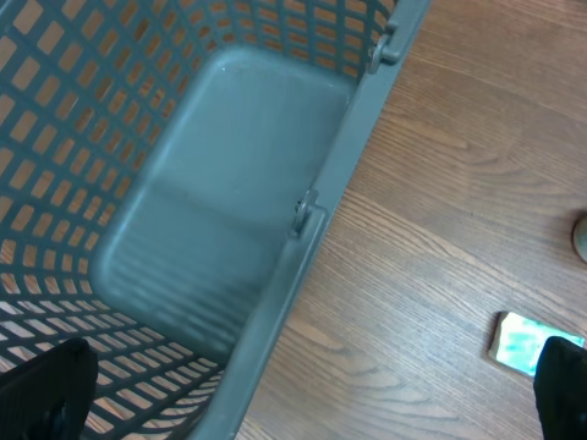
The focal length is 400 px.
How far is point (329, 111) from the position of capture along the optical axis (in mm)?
491

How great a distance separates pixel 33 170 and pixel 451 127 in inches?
17.82

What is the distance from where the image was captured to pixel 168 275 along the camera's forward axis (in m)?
0.46

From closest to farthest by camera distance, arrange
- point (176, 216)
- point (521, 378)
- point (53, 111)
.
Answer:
point (53, 111) → point (521, 378) → point (176, 216)

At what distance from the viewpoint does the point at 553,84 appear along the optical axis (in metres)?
0.48

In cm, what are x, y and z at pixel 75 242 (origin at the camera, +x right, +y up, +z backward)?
(-23.6, -2.5, -43.5)

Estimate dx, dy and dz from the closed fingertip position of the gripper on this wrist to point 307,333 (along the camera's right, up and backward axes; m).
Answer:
(0.014, -0.093, -0.351)

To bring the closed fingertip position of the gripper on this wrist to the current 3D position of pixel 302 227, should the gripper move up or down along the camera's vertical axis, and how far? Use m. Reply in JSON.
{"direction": "up", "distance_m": 0.030}

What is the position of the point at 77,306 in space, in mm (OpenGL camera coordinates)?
(-220, -88, -410)

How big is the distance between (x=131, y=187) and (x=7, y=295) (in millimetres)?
179

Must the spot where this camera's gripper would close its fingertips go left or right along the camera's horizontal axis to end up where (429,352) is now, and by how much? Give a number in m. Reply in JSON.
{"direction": "right", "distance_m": 0.145}

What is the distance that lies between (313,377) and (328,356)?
0.090 ft

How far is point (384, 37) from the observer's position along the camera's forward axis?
20.9cm

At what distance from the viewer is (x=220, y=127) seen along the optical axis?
505mm

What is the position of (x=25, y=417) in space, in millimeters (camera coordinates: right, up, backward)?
(-44, -32, -65)

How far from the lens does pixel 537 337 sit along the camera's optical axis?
38.7cm

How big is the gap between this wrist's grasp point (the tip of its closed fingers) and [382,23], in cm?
35.1

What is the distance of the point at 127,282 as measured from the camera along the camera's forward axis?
0.47 m

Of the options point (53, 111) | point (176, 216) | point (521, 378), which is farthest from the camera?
point (176, 216)

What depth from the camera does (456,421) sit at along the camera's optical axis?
0.40m

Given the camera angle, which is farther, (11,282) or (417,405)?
(417,405)

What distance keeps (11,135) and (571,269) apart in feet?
1.83

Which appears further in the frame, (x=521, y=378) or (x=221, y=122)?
(x=221, y=122)

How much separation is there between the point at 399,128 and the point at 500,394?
1.054 feet

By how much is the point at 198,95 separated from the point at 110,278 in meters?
0.25

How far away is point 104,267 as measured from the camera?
18.55 inches

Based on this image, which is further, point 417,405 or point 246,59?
point 246,59
